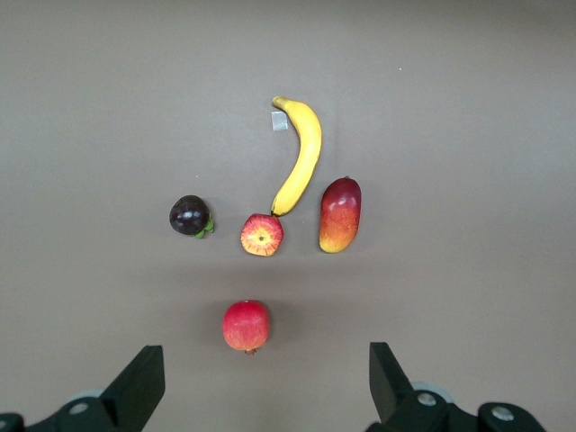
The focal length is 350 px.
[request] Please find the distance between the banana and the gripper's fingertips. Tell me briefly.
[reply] About 16.3 in.
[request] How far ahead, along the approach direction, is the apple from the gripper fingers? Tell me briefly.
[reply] About 14.5 in, forward only.
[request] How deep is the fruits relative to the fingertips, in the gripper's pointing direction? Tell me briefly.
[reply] Close to 14.3 in.
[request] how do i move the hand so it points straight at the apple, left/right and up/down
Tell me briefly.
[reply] It needs 1.3 in left and 0.3 in up.
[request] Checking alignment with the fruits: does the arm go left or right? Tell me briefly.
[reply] Looks like left.
